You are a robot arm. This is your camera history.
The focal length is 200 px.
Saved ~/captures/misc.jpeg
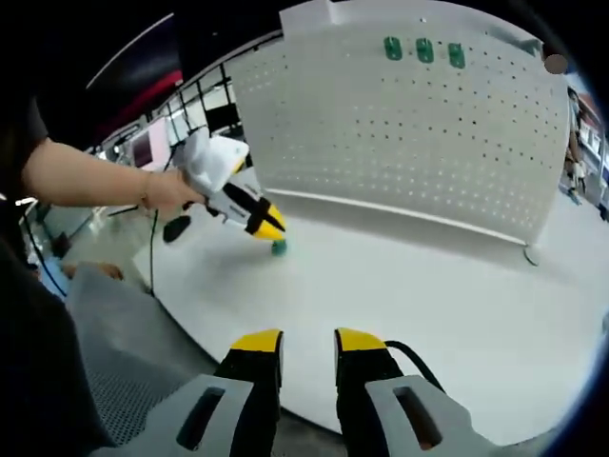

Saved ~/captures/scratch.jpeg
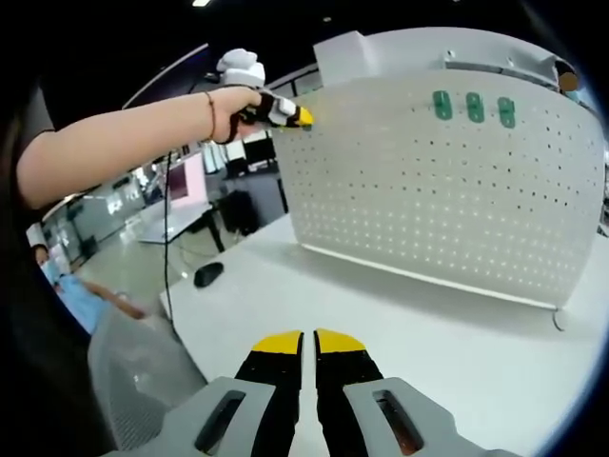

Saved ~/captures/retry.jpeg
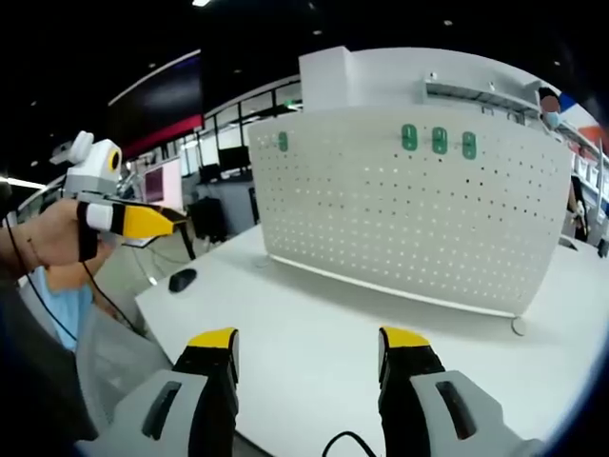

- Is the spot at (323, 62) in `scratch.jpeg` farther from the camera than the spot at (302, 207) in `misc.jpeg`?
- yep
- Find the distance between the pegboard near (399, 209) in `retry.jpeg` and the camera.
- 33.1 centimeters
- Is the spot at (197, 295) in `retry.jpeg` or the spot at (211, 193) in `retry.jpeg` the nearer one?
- the spot at (197, 295) in `retry.jpeg`
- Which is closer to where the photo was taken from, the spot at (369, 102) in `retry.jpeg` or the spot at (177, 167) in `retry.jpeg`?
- the spot at (177, 167) in `retry.jpeg`
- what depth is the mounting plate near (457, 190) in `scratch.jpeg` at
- 24.1 centimeters
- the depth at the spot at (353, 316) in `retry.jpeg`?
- 36.4 centimeters
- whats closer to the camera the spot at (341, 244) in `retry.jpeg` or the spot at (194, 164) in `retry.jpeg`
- the spot at (341, 244) in `retry.jpeg`
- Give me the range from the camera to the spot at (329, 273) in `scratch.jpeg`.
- 43.5 centimeters
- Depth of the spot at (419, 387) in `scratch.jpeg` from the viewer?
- 17.7 centimeters
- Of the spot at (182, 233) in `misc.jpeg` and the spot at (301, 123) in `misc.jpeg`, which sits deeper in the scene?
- the spot at (182, 233) in `misc.jpeg`
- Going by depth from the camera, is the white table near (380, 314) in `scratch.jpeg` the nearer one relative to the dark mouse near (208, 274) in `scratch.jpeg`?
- yep
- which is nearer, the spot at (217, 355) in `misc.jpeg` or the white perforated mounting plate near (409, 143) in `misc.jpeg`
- the spot at (217, 355) in `misc.jpeg`
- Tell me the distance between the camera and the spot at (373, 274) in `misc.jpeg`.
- 27.8 centimeters
